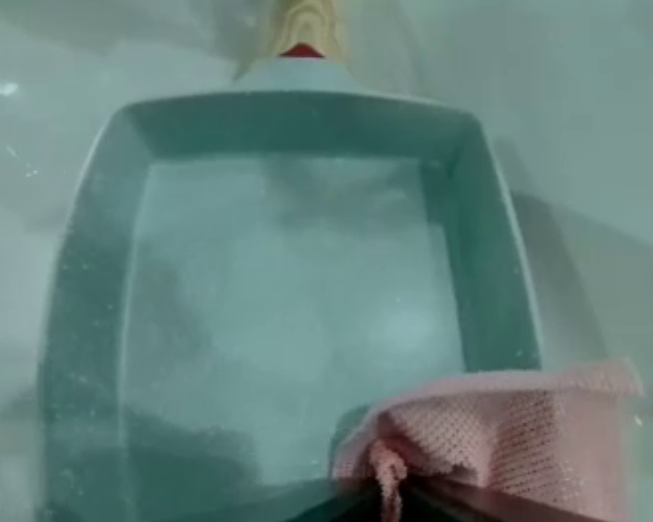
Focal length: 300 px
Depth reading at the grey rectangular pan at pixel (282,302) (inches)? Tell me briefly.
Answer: I'd estimate 5 inches.
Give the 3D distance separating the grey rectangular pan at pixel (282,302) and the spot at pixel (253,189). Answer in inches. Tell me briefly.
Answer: Approximately 2 inches.
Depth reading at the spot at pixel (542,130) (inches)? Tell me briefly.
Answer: Estimated at 4 inches.
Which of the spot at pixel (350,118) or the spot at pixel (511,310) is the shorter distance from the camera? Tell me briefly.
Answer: The spot at pixel (511,310) is in front.
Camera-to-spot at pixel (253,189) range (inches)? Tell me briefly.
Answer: Its depth is about 6 inches.
